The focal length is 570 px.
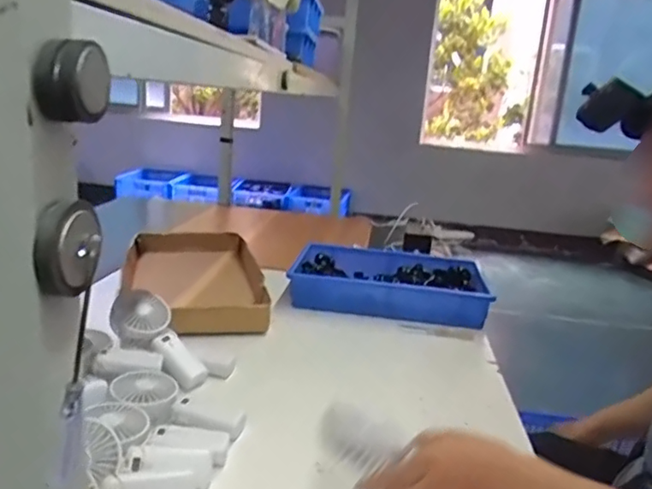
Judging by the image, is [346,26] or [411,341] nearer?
[411,341]

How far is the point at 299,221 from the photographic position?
81.01 inches

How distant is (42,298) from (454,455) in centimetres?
42.8

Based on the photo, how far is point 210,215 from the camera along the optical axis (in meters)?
2.056

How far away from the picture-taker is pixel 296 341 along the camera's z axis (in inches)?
41.56

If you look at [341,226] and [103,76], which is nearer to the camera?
[103,76]

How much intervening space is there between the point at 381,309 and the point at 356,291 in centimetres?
6.3

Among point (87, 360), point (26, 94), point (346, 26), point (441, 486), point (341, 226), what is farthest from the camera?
point (341, 226)

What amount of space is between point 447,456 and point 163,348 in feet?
1.527

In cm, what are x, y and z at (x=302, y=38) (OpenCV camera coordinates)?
(-4.9, -42.8, 119.0)

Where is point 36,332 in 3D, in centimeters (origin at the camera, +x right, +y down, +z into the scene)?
(-13.1, 4.0, 25.9)

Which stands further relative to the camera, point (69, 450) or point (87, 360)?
point (87, 360)

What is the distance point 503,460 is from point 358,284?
0.642 metres

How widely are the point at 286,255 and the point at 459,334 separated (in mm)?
1077

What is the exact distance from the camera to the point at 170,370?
837mm

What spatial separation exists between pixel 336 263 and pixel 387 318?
0.252m

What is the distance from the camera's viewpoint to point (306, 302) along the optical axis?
1162mm

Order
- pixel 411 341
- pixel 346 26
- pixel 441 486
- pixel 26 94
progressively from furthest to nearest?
pixel 346 26 > pixel 411 341 > pixel 441 486 > pixel 26 94

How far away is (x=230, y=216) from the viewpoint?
205.5cm

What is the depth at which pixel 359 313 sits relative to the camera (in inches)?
45.82

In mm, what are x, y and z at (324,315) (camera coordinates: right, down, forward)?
(-3, 140, 1134)

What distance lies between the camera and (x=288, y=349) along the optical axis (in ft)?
3.405

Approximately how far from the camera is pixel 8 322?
0.843 ft
